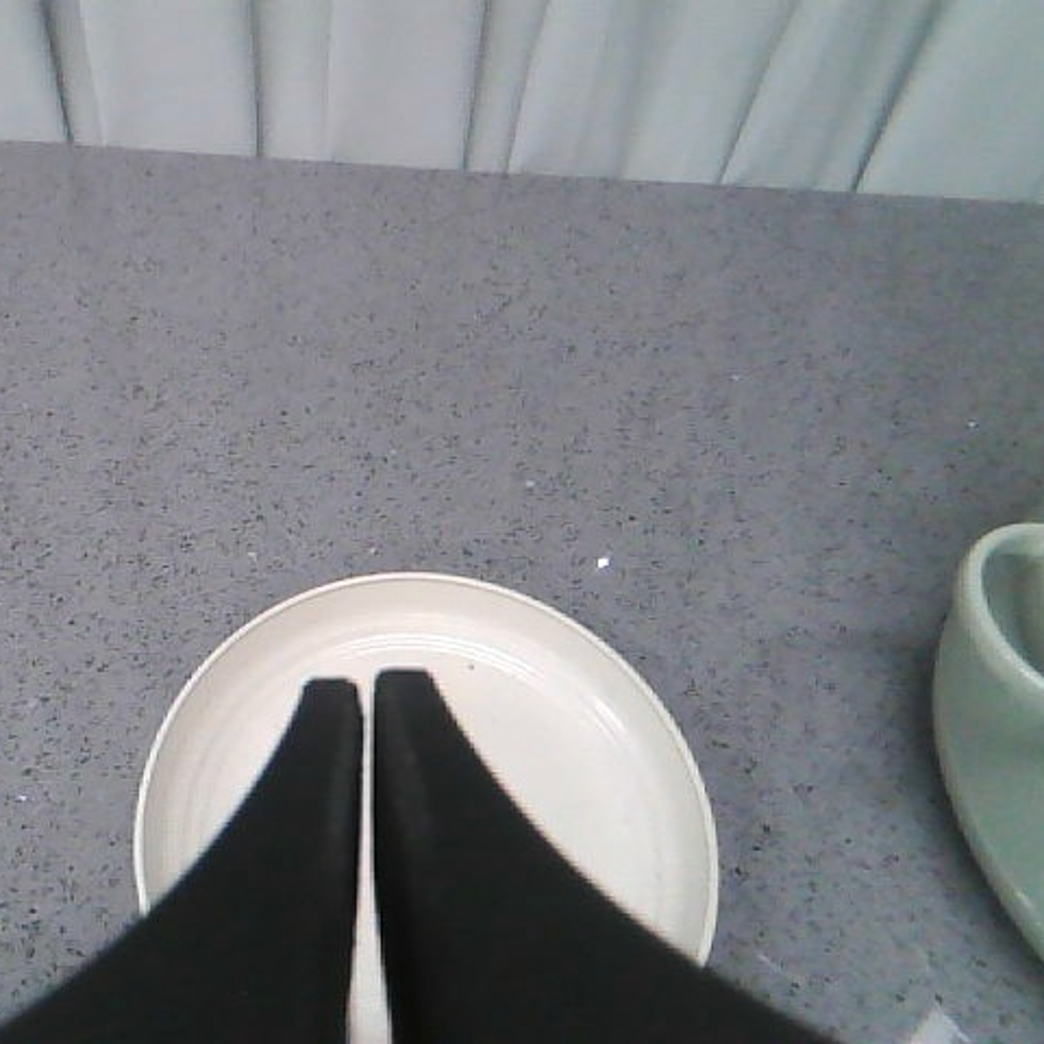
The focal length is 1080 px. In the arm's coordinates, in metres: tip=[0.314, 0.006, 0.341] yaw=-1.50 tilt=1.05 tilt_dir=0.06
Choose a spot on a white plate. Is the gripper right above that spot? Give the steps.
White plate: at (564, 718)
Where the gripper would land: (351, 918)
Error right in the picture ≈ 0.086 m
Error up in the picture ≈ 0.133 m
Picture right, in the arm's axes = (cos(yaw), sin(yaw)) = (cos(-1.50), sin(-1.50)) = (0.071, -0.997)
Picture up, in the arm's axes = (-sin(yaw), cos(yaw)) = (0.997, 0.071)
Move = error right * picture right + error up * picture up = 0.086 * (0.071, -0.997) + 0.133 * (0.997, 0.071) = (0.139, -0.076) m
Goal = tip + move = (0.314, 0.006) + (0.139, -0.076) = (0.453, -0.070) m
Distance to move = sqrt(0.139^2 + (-0.076)^2) = 0.158 m
Lined up (within 0.02 m)? 0.158 >= 0.02, so no
